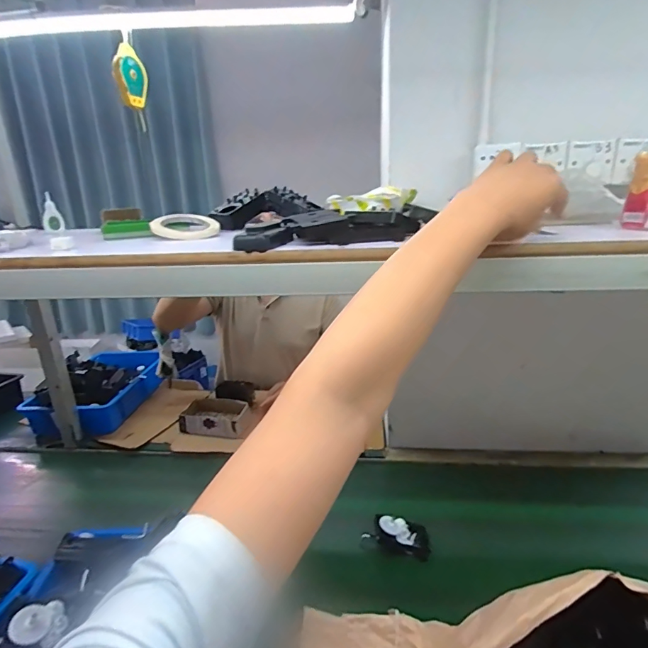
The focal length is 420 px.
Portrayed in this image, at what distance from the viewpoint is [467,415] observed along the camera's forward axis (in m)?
1.142

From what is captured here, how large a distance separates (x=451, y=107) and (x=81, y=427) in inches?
49.42

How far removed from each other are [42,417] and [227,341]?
60.6cm

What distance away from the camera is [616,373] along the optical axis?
102.4 centimetres

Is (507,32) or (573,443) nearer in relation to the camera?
(507,32)

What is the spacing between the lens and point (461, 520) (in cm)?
85.4

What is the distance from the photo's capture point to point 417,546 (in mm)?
782

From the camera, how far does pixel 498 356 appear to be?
1.115 metres

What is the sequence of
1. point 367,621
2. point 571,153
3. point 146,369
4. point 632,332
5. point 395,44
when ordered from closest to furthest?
1. point 367,621
2. point 571,153
3. point 395,44
4. point 632,332
5. point 146,369

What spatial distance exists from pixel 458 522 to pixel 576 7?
3.469 ft

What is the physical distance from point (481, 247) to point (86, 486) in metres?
1.179

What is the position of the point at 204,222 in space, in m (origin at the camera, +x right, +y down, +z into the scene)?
(-0.209, -0.178, 0.742)

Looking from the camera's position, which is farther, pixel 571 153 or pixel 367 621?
pixel 571 153

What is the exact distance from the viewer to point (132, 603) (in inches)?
8.68

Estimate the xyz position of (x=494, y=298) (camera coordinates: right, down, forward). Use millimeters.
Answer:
(440, -67, 1094)

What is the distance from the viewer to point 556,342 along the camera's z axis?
106.5cm

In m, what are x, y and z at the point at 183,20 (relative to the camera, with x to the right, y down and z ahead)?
(-0.330, -0.717, 1.000)

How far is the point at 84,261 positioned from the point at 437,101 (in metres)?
0.765

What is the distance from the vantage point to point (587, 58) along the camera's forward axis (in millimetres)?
907

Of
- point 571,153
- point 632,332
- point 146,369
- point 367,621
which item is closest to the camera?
point 367,621

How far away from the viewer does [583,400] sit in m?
1.053

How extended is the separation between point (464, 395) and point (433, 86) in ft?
2.478

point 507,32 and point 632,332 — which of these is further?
point 632,332
